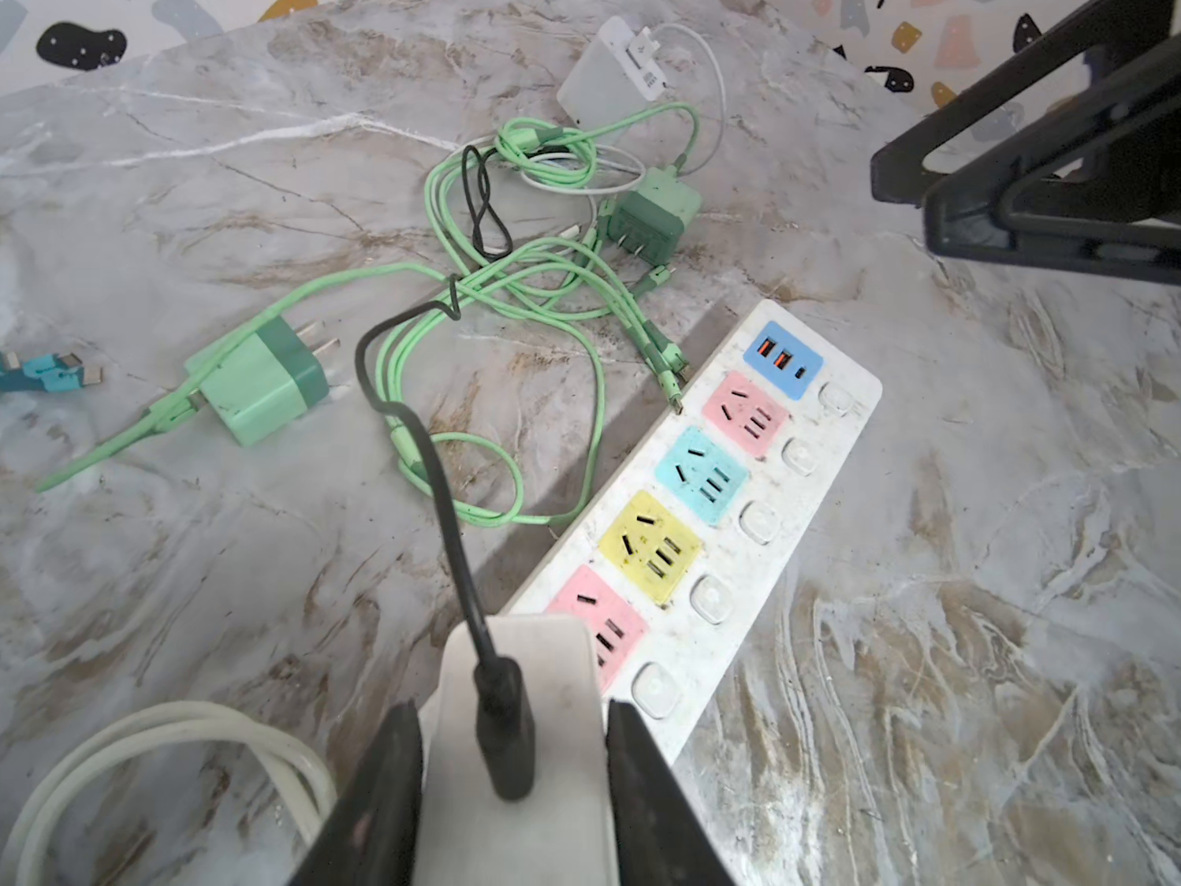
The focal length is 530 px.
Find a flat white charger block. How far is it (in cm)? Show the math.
Pixel: (608, 80)
Endpoints: (563, 110), (633, 58)
Size in the image = √((633 − 563)² + (110 − 58)²) = 87 px
True size ≈ 5.5 cm
Depth = focal length × true size / size in the image = 530 × 5.5 / 87 = 33.5 cm
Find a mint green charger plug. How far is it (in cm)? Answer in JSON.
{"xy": [257, 391], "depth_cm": 22.5}
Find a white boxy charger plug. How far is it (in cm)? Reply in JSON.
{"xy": [559, 662], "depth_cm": 10.5}
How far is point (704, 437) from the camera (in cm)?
24.7
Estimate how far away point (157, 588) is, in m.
0.211
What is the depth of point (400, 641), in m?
0.217
